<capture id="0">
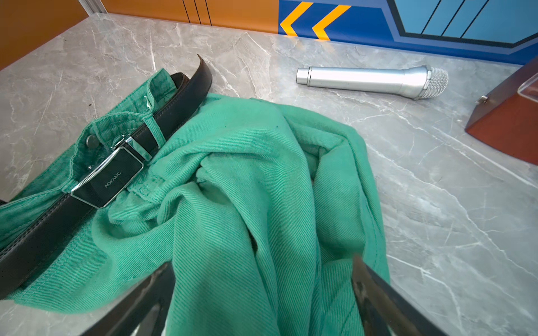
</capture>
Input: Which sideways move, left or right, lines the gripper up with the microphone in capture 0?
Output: right
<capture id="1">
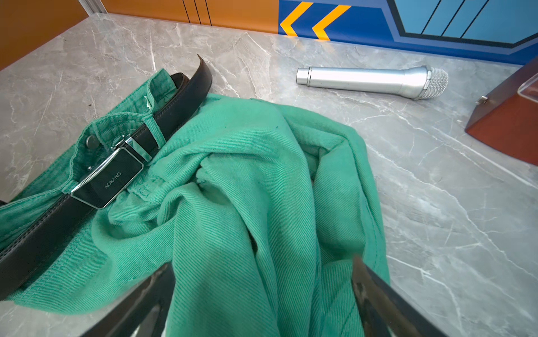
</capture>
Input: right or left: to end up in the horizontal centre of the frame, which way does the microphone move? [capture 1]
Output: left
